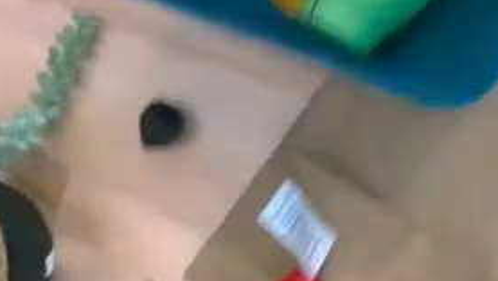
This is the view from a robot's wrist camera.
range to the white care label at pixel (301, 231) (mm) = 285
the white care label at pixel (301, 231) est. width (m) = 0.024
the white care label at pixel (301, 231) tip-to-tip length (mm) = 41
